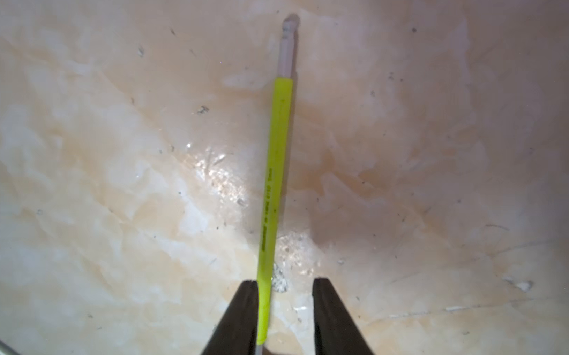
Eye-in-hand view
<question>What's the depth to pixel (x=493, y=56)? Round it.</question>
<answer>9cm</answer>
<question>Need to know the nearer one: pixel (x=505, y=23) or pixel (x=99, y=208).</question>
<answer>pixel (x=505, y=23)</answer>
<question>Measure the straight-line distance from the yellow hex key at (x=277, y=177) to pixel (x=462, y=172). Round it.</question>
<answer>8cm</answer>
<question>What depth does the camera see pixel (x=499, y=76) at? Round it.</question>
<answer>9cm</answer>
<question>depth from camera for the yellow hex key at (x=277, y=177)
Round it.</question>
<answer>10cm</answer>
